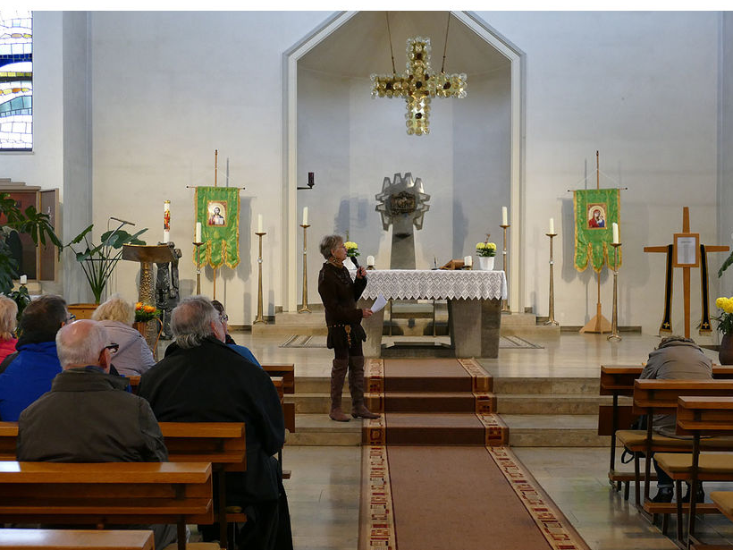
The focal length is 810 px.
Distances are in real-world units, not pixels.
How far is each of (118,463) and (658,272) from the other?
36.2ft

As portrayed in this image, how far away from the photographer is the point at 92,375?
2.71m

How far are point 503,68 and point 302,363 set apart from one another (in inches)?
286

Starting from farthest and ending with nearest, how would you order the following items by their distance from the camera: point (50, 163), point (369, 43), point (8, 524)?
point (369, 43) → point (50, 163) → point (8, 524)

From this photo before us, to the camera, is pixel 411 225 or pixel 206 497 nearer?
pixel 206 497

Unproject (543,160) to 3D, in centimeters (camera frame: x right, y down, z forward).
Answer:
(266, -172, 1229)

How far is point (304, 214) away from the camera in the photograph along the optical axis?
1141cm

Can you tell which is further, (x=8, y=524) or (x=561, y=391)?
(x=561, y=391)

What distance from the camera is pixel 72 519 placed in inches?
104

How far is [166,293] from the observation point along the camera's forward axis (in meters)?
10.9

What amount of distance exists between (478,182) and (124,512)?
11531 millimetres

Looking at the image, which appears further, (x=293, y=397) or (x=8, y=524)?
(x=293, y=397)

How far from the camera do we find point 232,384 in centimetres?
330

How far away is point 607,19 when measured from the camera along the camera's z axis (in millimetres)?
12276

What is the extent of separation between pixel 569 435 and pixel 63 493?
14.4ft

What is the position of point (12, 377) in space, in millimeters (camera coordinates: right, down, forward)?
(-1522, 443, 3488)

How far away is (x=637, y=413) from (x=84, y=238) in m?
9.39

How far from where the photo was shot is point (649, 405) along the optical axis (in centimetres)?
420

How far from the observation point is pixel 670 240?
12211 millimetres

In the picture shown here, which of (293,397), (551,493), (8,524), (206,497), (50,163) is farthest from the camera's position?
(50,163)

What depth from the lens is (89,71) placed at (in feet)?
40.0

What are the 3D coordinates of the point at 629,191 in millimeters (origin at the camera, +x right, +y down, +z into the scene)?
(3935, -1242, 12209)

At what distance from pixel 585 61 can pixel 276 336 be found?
244 inches
